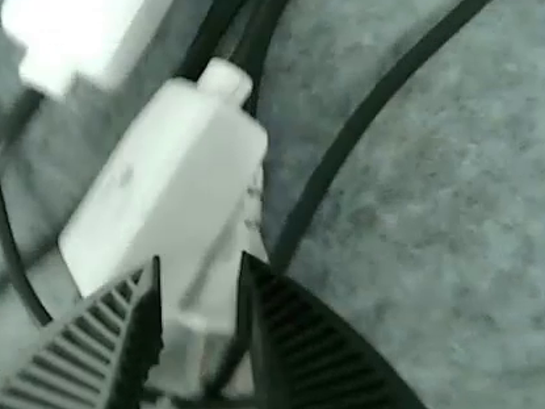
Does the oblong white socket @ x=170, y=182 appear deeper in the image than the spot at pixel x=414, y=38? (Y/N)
N.

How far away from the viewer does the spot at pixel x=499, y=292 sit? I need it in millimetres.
Roughly 145 mm.

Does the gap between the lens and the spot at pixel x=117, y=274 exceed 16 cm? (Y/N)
N.

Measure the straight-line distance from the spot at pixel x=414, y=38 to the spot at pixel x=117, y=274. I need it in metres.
Roughly 0.088 m.

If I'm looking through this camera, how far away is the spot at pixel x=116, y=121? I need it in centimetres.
Roughly 15.0 cm.

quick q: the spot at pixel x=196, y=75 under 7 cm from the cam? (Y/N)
N.

